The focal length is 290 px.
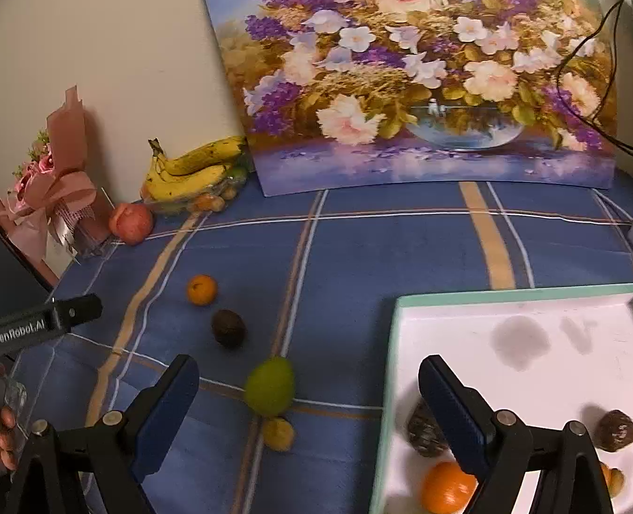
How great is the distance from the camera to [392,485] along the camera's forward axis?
14.5cm

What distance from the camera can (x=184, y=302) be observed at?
1.046 feet

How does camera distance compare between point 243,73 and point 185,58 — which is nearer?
point 243,73

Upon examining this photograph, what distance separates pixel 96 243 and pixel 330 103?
533mm

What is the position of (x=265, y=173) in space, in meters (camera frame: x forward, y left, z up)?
(0.415, 0.075, 0.125)

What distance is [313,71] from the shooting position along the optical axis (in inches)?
12.42

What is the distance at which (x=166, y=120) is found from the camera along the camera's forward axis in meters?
0.45

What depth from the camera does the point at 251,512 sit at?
0.15 metres

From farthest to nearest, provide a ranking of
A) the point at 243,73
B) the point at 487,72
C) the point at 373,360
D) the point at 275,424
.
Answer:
the point at 243,73
the point at 487,72
the point at 373,360
the point at 275,424

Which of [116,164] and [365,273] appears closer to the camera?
[365,273]

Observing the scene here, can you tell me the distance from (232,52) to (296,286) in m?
0.33

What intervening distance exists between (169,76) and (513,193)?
57.3cm

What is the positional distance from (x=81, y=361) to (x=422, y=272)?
1.494 ft

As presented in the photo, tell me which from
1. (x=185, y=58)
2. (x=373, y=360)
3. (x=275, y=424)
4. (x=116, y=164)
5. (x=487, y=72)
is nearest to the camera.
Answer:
(x=275, y=424)

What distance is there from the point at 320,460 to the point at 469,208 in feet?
1.00

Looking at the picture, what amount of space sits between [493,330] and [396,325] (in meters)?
0.09

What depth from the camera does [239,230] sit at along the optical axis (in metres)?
0.39

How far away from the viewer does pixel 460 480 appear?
115mm

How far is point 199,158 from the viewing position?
42.4cm

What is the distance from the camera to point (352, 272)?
28.6 cm

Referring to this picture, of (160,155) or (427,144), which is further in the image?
(160,155)

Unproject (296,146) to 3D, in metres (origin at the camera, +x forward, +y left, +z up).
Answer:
(0.383, 0.028, 0.154)

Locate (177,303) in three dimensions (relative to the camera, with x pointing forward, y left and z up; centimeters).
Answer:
(32.1, 17.1, -5.5)
